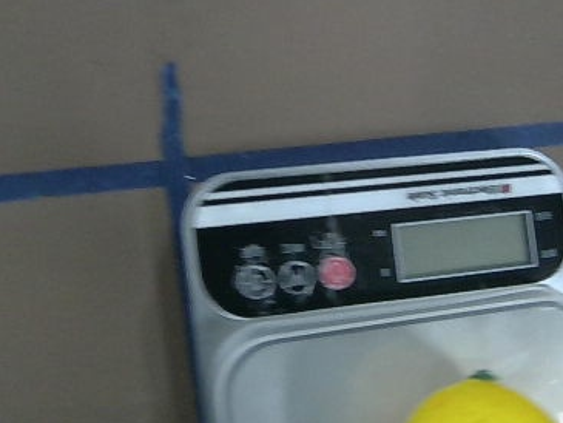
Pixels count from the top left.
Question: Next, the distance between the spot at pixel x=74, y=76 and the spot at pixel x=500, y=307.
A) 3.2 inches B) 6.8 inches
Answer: B) 6.8 inches

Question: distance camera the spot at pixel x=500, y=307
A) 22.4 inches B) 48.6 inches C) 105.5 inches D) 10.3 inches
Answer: D) 10.3 inches

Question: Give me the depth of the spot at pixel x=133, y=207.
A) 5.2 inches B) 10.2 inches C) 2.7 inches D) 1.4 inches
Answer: B) 10.2 inches

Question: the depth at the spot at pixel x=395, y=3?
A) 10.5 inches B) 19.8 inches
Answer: A) 10.5 inches

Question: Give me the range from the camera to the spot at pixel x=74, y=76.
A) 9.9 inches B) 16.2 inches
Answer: A) 9.9 inches

